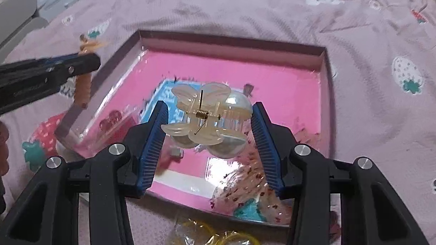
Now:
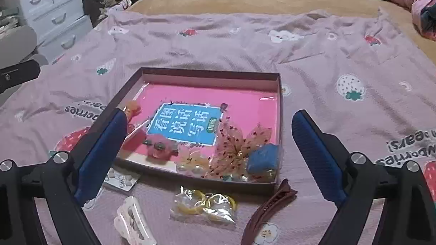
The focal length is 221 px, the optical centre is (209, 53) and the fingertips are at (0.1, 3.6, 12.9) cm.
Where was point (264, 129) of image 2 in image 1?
[303, 128]
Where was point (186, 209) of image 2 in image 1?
out of view
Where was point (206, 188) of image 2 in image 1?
[218, 221]
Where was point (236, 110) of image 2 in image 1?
[265, 95]
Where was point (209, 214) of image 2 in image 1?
out of view
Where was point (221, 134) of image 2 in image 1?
[247, 138]
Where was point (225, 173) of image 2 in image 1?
[248, 198]
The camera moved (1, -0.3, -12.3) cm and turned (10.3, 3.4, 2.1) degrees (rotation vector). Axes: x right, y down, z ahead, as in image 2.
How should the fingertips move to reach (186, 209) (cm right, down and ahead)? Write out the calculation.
Same point in image 1: out of view, so can't triangulate
Depth ~ 21.9 cm
Right of the camera ~ -2.8 cm
Down from the camera ~ 19.3 cm
From the fingertips = (right, down, depth) - fingertips = (-2.8, 19.3, 21.9) - (0.1, 3.6, 12.9) = (-2.9, 15.7, 9.0) cm
Is that point where the fingertips would close? no
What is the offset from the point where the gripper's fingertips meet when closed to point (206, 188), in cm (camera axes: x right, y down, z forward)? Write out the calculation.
Same point in image 1: (218, 221)
Lens distortion: too large to triangulate
Depth ~ 24.5 cm
Right of the camera ~ -0.4 cm
Down from the camera ~ 17.5 cm
From the fingertips = (right, down, depth) - fingertips = (-0.4, 17.5, 24.5) - (0.1, 3.6, 12.9) = (-0.5, 13.9, 11.6) cm
Is that point where the fingertips would close? no
